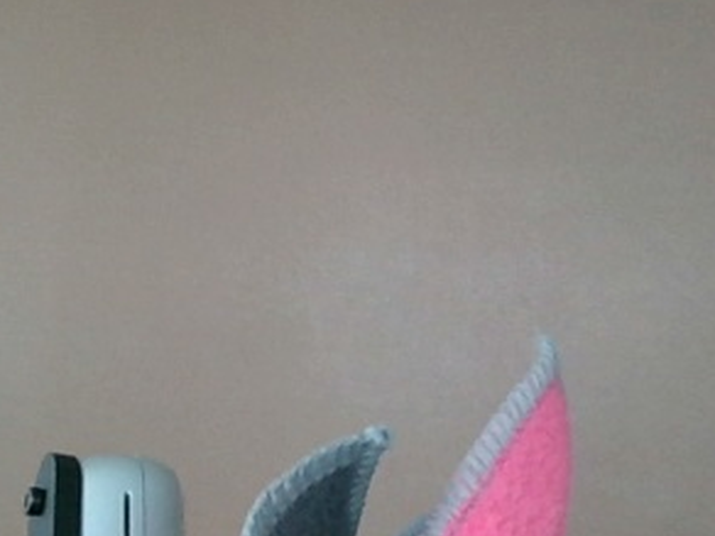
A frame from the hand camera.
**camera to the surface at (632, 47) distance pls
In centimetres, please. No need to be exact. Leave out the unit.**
51

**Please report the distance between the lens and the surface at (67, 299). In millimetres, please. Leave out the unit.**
579

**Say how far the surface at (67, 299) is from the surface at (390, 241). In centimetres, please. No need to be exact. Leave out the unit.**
21

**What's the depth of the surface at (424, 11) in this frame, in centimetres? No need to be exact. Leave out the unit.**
55

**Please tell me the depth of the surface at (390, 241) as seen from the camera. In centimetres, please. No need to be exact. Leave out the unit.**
53

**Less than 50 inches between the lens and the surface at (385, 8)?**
Yep

